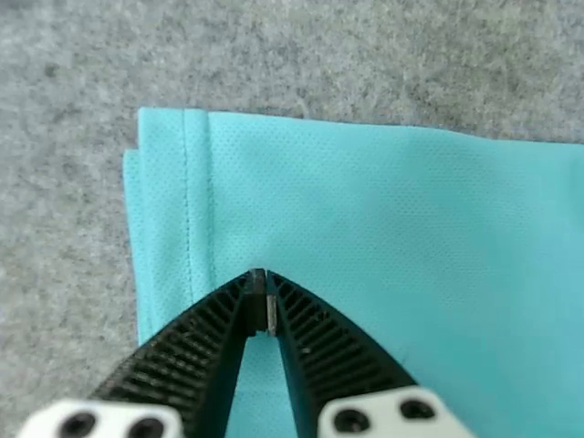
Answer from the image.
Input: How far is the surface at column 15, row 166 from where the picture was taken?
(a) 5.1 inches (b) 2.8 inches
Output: (a) 5.1 inches
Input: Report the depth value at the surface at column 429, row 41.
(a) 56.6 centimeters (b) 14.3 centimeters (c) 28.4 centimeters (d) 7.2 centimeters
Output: (b) 14.3 centimeters
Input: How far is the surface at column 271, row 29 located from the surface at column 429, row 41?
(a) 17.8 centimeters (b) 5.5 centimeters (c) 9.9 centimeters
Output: (b) 5.5 centimeters
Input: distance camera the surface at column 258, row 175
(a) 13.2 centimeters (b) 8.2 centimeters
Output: (a) 13.2 centimeters
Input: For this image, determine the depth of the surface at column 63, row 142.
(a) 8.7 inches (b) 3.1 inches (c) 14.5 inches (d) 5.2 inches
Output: (d) 5.2 inches
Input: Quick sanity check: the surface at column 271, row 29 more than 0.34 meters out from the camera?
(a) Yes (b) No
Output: (b) No
